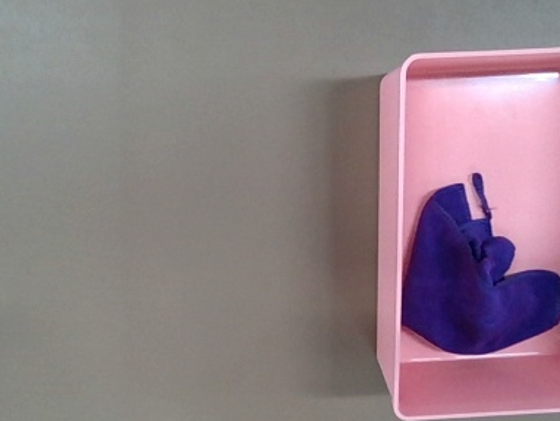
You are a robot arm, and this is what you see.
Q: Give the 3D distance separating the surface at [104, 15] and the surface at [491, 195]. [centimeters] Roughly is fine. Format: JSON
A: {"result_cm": 42}
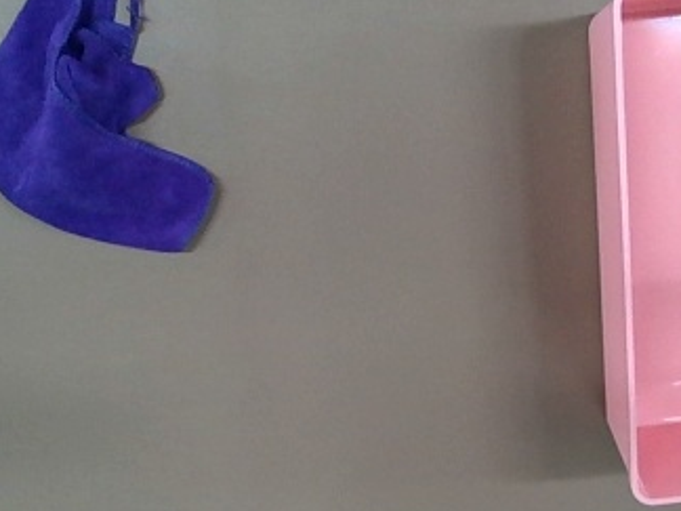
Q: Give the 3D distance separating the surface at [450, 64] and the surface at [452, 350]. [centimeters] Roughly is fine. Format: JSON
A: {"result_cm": 20}
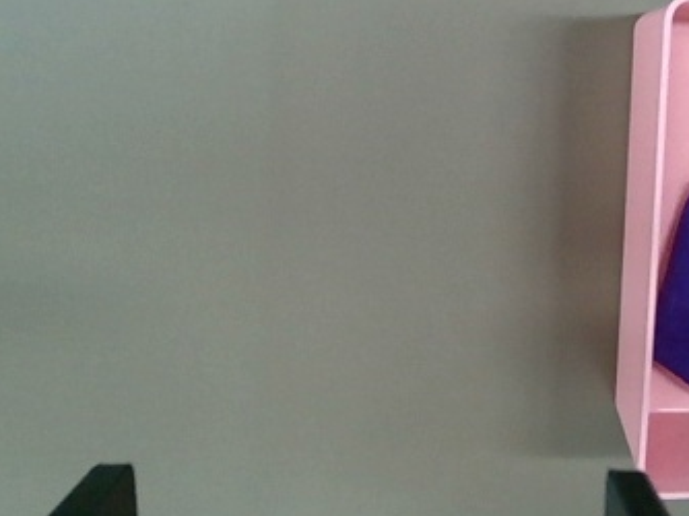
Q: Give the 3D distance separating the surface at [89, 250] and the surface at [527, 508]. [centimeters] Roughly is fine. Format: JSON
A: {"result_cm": 39}
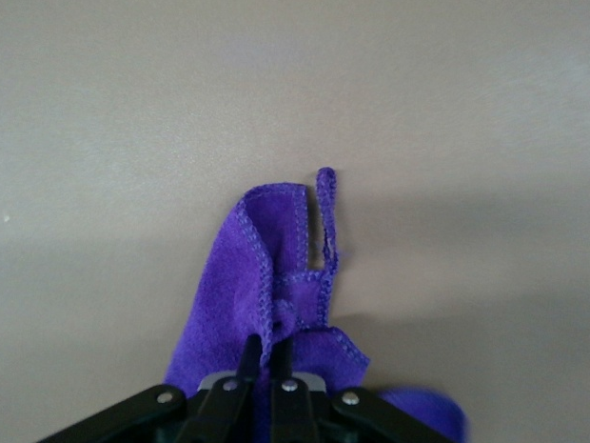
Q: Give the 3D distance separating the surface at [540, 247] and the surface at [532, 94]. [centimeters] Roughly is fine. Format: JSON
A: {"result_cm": 7}
